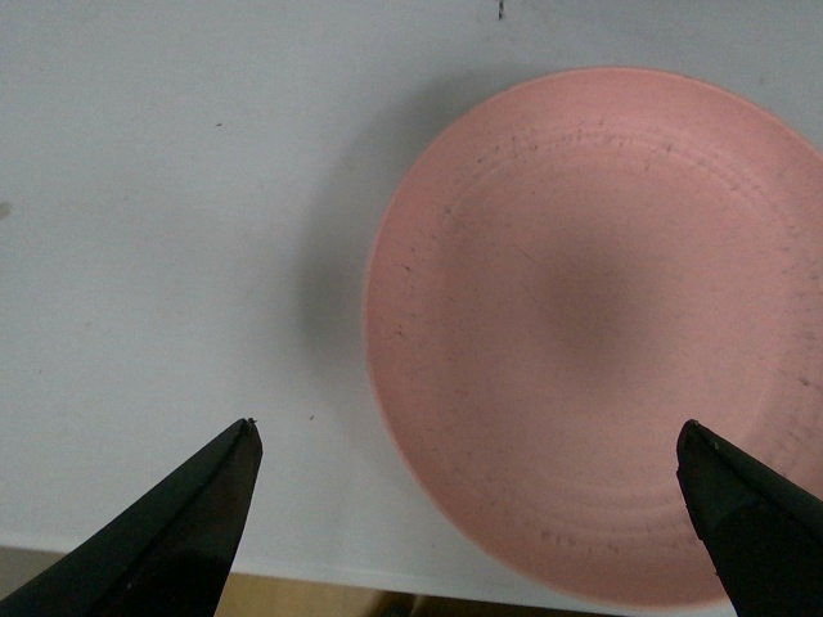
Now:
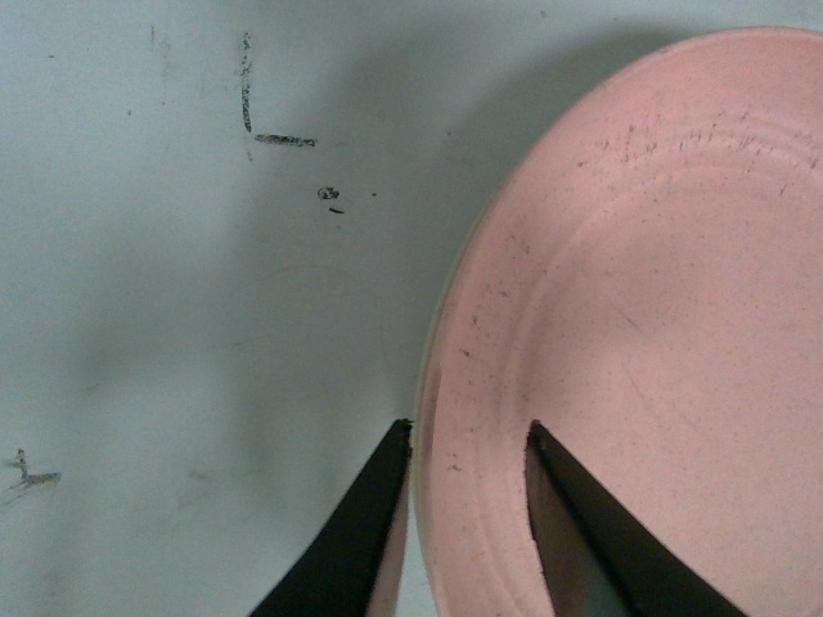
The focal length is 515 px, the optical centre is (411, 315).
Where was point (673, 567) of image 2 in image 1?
on the gripper
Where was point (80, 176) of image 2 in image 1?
[686, 197]
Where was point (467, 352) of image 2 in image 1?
moved
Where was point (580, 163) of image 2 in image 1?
moved
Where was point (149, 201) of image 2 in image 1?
[721, 210]
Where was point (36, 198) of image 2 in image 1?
[667, 207]
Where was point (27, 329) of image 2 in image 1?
[665, 273]
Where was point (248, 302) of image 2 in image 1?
[777, 268]
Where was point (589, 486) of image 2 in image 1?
on the gripper
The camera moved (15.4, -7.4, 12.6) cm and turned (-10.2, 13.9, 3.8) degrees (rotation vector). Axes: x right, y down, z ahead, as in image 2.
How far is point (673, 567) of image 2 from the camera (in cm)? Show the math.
Same point in image 1: it moves with the camera, so can't triangulate
Depth by eye ≈ 6.5 cm
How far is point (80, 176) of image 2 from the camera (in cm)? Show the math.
Same point in image 1: (686, 197)
Lens distortion: small
Without the rotation = (686, 197) rotated by (10.2, -13.9, -3.8) degrees = (541, 97)
Shift in x = 541 − 80 = 461 px
Pixels from centre = 541 − 411 = 130 px
Depth = (focal length × move right − pixels from centre × move ahead) ÷ shift = (515 × 15.4 − 130 × 12.6) ÷ 461 = (7931 − 1638) ÷ 461 = 6293 ÷ 461 = 13.7 cm
